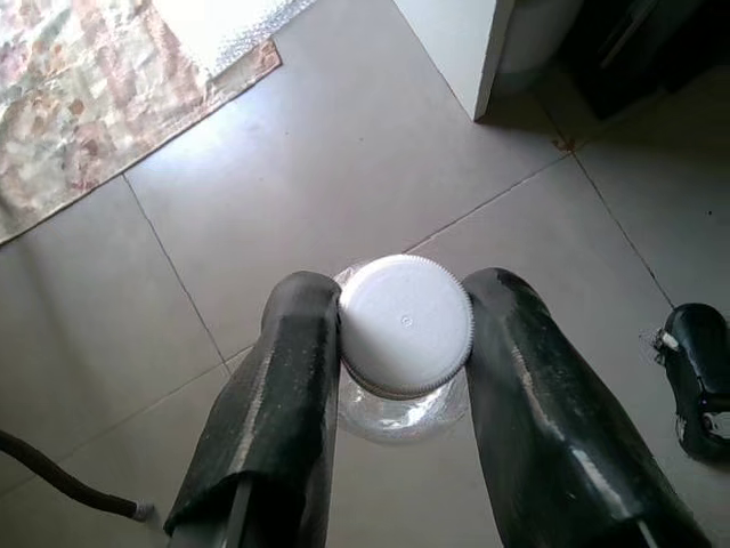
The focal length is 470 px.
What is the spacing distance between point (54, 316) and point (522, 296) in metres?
0.874

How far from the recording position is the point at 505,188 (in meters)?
0.631

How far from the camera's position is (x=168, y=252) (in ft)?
2.361

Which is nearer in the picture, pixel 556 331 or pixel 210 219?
pixel 556 331

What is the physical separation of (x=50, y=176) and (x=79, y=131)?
0.291 feet

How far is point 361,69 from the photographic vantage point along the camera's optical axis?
66.3cm

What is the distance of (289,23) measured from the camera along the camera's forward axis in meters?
0.682

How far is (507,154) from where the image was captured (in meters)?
0.631

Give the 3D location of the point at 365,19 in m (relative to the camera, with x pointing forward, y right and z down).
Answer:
(0.661, -0.006, -0.362)

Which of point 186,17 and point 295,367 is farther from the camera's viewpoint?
point 186,17

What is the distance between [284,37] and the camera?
684mm

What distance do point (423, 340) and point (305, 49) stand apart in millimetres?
691

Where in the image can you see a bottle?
(398,414)

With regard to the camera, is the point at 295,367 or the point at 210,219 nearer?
the point at 295,367

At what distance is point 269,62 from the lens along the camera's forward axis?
0.688 metres

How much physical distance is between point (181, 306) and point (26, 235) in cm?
30.7

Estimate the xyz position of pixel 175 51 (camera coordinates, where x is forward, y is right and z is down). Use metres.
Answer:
(0.718, -0.304, -0.344)

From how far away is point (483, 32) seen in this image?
0.422 m
